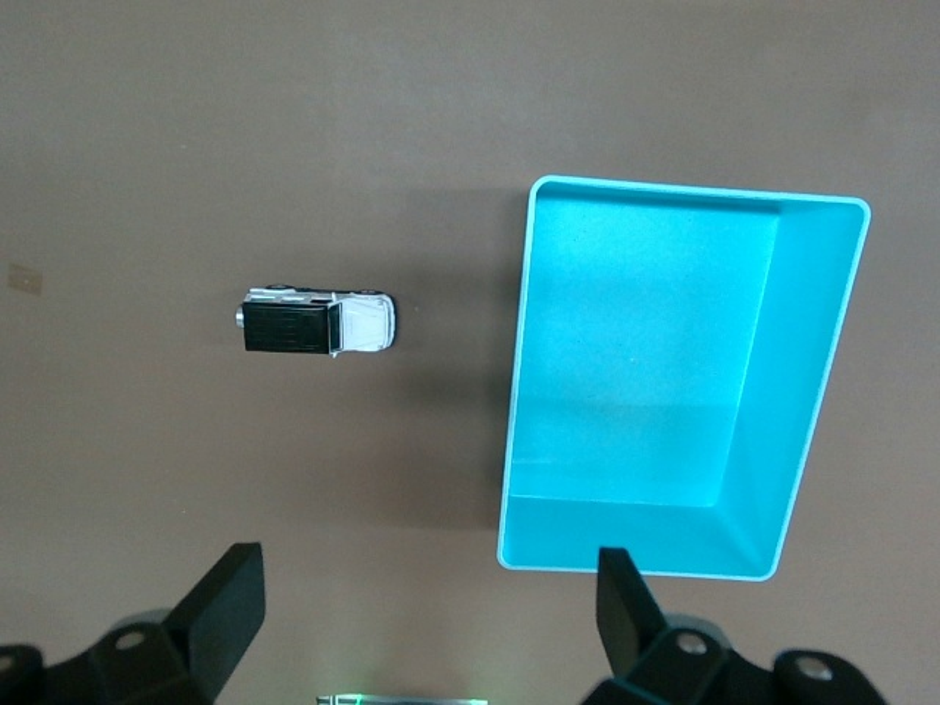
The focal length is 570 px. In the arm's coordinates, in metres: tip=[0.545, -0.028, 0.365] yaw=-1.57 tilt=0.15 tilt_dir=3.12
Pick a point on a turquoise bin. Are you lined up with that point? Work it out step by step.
Turquoise bin: pixel (683, 307)
Where the gripper would land: (458, 314)
Gap right in the picture: about 0.204 m
Gap up in the picture: about 0.005 m
Picture right, in the arm's axes = (cos(yaw), sin(yaw)) = (cos(-1.57), sin(-1.57)) = (0.001, -1.000)
Picture up, in the arm's axes = (-sin(yaw), cos(yaw)) = (1.000, 0.001)
Move = gap right * picture right + gap up * picture up = 0.204 * (0.001, -1.000) + 0.005 * (1.000, 0.001) = (0.005, -0.204) m
Goal = tip + move = (0.545, -0.028) + (0.005, -0.204) = (0.550, -0.232) m
Length of the move = sqrt(0.005^2 + (-0.204)^2) = 0.204 m
Lined up (within 0.02 m)? 0.204 >= 0.02, so no
